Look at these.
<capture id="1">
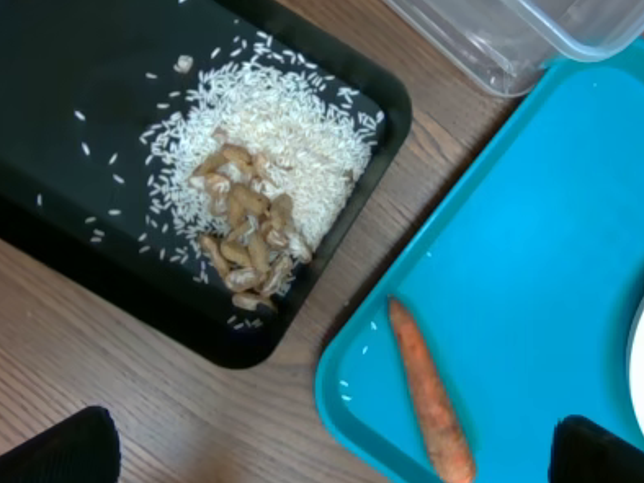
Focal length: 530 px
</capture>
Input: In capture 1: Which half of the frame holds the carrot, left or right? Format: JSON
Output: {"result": "right"}
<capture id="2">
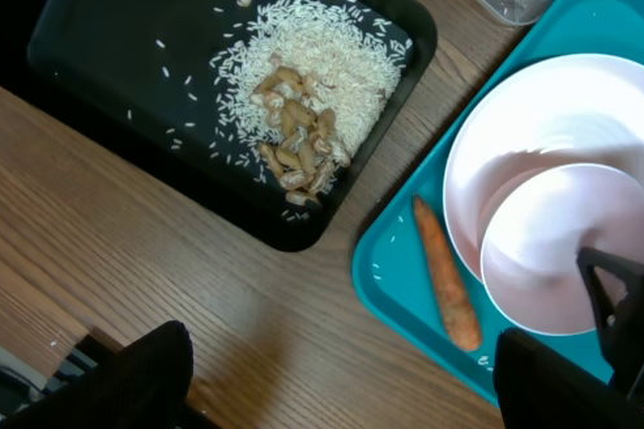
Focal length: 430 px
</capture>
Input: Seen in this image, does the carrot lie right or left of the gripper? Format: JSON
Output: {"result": "right"}
